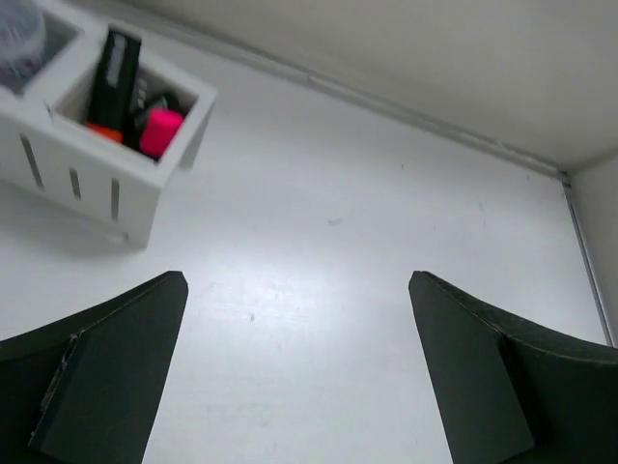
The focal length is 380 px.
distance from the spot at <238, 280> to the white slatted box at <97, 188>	6.4 inches.
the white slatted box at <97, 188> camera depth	11.6 inches.
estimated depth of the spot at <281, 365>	15.3 inches.
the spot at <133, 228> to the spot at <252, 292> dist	5.2 inches.
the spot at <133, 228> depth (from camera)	13.7 inches.
